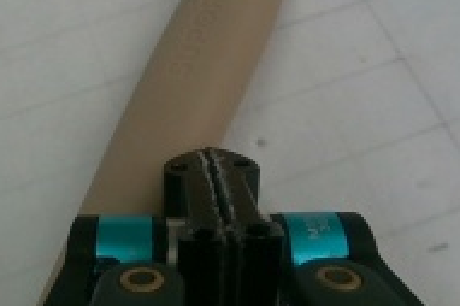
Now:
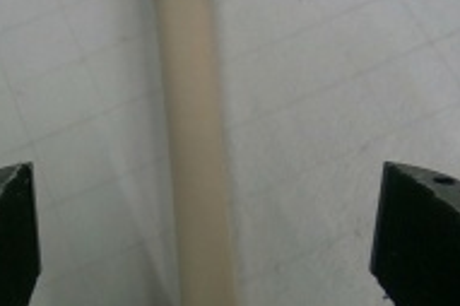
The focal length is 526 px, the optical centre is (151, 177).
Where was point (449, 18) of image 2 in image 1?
out of view
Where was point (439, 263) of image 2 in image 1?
on the gripper
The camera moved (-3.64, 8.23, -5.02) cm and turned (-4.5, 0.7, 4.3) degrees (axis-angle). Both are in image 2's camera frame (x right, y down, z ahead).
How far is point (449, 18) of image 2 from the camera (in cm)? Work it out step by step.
In image 1: out of view, so can't triangulate
Estimated depth ~ 15.2 cm
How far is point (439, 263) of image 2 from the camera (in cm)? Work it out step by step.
In image 1: it moves with the camera, so can't triangulate
Estimated depth ~ 8.1 cm
